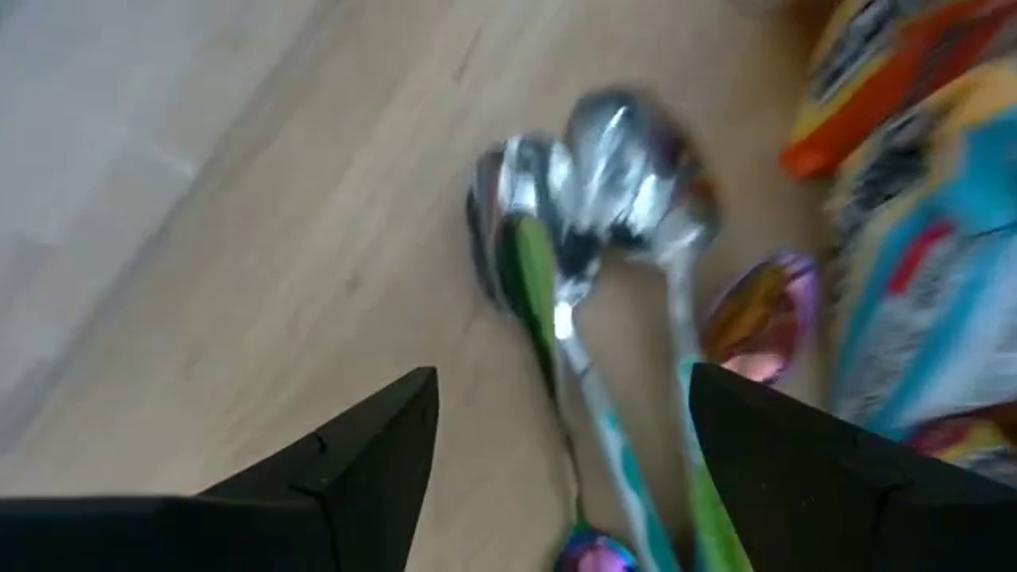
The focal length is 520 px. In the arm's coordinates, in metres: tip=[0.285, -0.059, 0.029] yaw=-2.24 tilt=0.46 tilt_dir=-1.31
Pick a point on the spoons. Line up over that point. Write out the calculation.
Spoons: at (612, 223)
Going straight down, the gripper lands at: (509, 359)
Offset right in the picture ≈ 0.027 m
Offset up in the picture ≈ 0.038 m
Picture right, in the arm's axes = (cos(yaw), sin(yaw)) = (cos(-2.24), sin(-2.24)) = (-0.620, -0.784)
Picture up, in the arm's axes = (-sin(yaw), cos(yaw)) = (0.784, -0.620)
Move = offset right × picture right + offset up × picture up = 0.027 × (-0.620, -0.784) + 0.038 × (0.784, -0.620) = (0.013, -0.045) m
Goal = tip + move = (0.285, -0.059) + (0.013, -0.045) = (0.298, -0.104) m
Length of the move = √(0.013² + (-0.045)²) = 0.047 m
Lined up already (within 0.02 m)? 0.047 ≥ 0.02, so no
